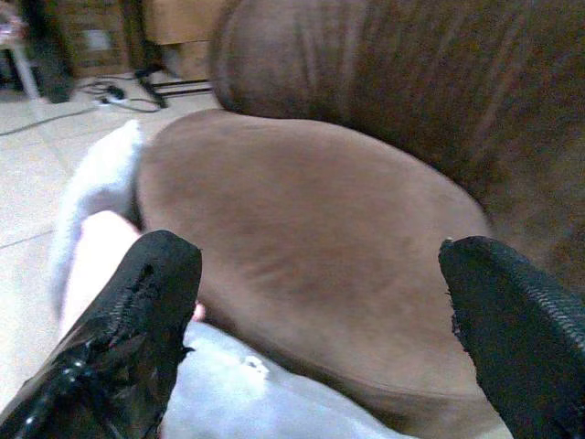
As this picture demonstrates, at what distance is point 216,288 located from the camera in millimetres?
436

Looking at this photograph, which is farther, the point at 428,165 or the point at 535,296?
the point at 428,165

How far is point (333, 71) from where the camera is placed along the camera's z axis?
2.624ft

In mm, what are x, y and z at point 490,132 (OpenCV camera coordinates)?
(324, -140, 611)

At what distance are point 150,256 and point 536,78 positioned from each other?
2.154 ft

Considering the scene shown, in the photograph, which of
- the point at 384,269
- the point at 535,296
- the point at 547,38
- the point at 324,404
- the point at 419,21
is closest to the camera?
the point at 535,296

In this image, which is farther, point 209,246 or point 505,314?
point 209,246

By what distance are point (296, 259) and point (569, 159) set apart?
334mm

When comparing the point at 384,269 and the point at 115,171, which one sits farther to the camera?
the point at 115,171

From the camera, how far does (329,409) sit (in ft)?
1.09

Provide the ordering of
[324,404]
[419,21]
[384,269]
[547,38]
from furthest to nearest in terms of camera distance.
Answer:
[419,21] → [547,38] → [384,269] → [324,404]

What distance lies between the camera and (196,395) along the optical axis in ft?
1.11

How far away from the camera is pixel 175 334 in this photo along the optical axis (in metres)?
0.08

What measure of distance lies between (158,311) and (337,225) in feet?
1.43

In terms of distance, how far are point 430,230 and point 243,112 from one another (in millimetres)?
490

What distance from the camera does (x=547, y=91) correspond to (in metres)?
0.53

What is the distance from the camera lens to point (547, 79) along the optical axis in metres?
0.54

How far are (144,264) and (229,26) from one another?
0.79 m

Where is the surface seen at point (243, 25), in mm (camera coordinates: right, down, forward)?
(-101, -386, 746)

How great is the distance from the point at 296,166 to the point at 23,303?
710mm

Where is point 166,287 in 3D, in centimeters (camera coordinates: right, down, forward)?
(-2.6, 1.4, 7.5)

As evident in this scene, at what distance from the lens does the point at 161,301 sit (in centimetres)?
7.2

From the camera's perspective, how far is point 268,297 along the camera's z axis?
0.42 m
